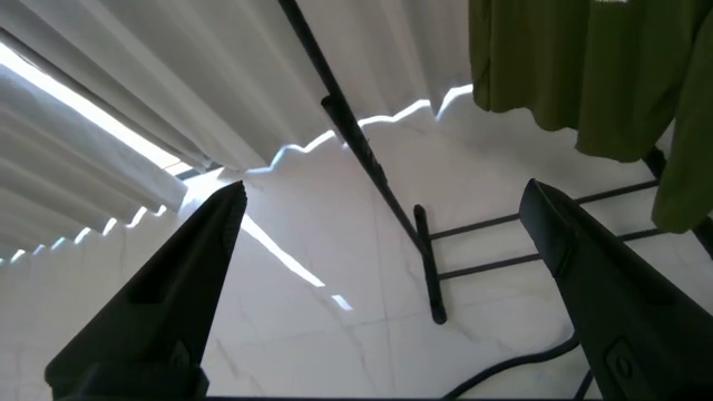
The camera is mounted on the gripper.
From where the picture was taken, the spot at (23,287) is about 76.8 in away.
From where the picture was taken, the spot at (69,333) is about 64.6 in away.
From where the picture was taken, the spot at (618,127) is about 25.0 in away.
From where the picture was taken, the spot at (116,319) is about 5.0 in away.
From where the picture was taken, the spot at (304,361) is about 45.6 in away.
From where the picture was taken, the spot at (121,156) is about 60.8 in away.
